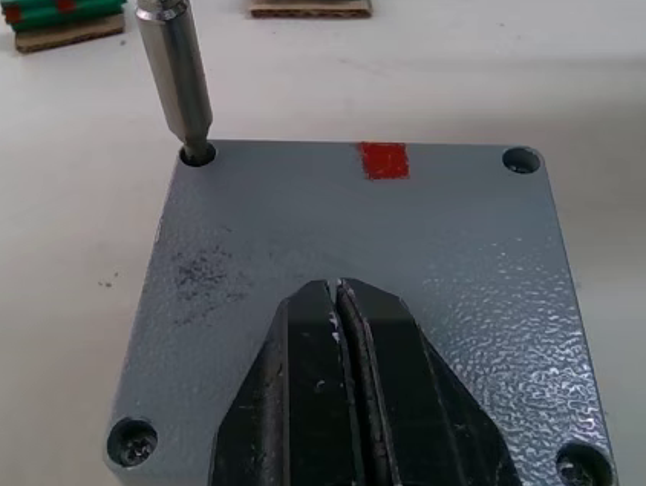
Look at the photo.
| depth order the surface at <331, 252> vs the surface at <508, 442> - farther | the surface at <331, 252> |
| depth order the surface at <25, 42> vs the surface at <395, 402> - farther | the surface at <25, 42> |
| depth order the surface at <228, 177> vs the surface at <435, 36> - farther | the surface at <435, 36> |
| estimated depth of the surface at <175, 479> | 84 mm |
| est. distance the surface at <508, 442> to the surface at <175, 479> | 48 mm |
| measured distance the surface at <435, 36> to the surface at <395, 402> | 207 mm |
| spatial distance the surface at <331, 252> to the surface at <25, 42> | 189 mm |
